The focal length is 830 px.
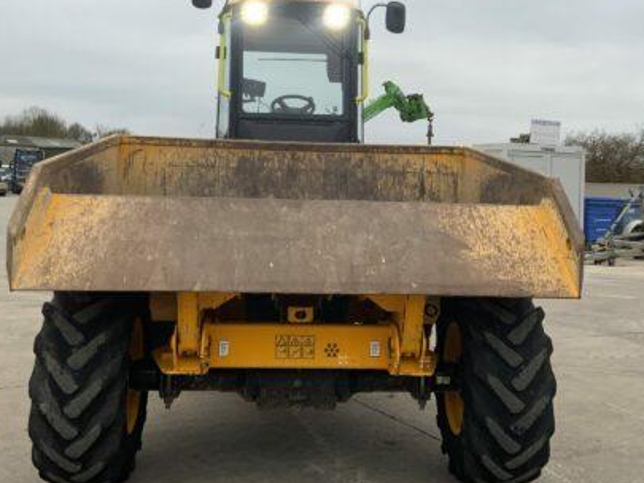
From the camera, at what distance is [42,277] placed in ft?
10.4

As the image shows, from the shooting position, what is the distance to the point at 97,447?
3.68 meters

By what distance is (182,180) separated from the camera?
5030 mm

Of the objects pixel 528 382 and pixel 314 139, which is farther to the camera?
pixel 314 139

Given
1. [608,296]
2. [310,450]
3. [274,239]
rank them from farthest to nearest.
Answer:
[608,296], [310,450], [274,239]

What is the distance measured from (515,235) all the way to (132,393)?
197 cm

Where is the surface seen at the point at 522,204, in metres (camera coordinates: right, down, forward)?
(1.01, -0.19, 4.14)

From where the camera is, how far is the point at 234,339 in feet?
12.1

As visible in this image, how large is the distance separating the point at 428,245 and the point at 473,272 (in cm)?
21

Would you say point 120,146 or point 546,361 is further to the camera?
point 120,146

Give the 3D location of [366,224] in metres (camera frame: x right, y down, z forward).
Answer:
(0.18, -0.07, 3.44)

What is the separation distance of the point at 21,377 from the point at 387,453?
10.6 feet

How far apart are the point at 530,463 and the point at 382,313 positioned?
3.09 feet

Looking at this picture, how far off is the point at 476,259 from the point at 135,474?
206cm

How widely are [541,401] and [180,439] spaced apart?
215 centimetres

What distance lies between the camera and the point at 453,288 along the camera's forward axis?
3.27 m

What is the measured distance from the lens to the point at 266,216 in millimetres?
3437

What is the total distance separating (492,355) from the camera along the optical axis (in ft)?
12.1

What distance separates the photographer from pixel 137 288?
3.18 m

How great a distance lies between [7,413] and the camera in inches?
212

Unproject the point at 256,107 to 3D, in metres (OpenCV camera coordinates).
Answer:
(-0.57, -1.17, 7.19)

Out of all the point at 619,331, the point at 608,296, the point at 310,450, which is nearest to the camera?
the point at 310,450

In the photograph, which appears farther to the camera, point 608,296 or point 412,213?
point 608,296
